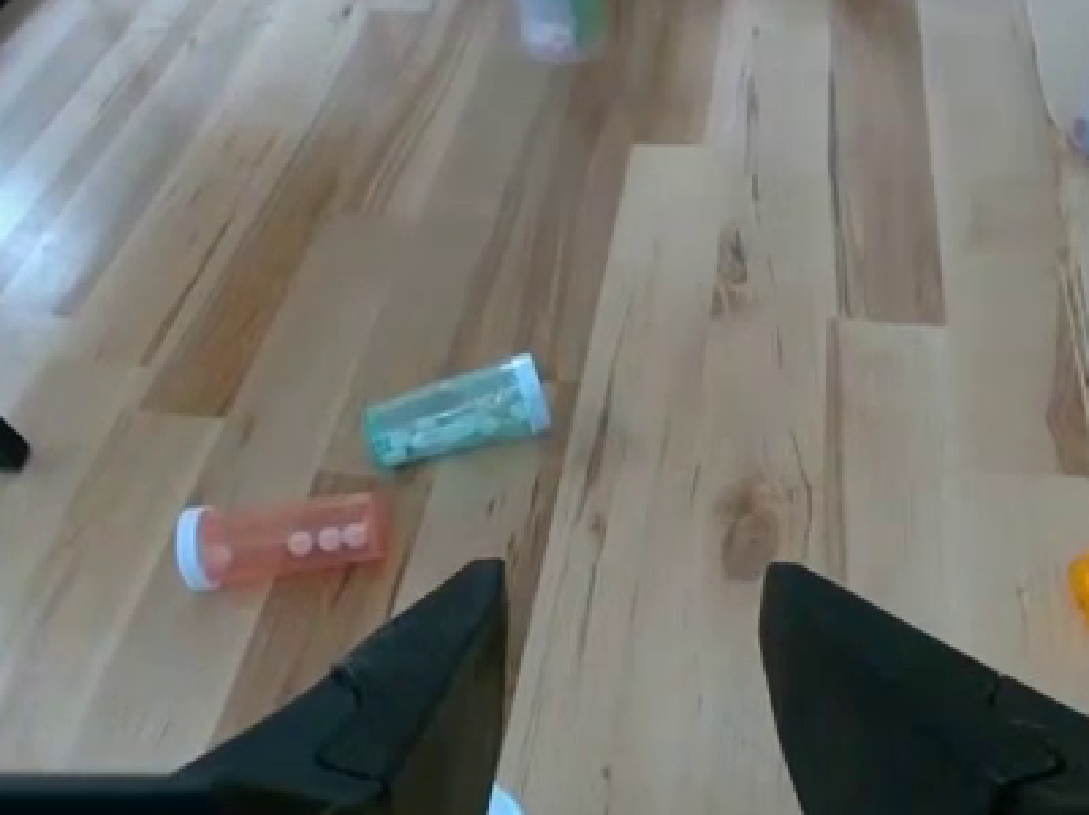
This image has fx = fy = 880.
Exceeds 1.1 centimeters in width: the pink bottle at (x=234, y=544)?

Yes.

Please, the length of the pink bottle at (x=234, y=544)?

About 6.5 centimeters, I think.

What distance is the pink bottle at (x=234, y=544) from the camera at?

Its depth is about 27.8 centimeters.

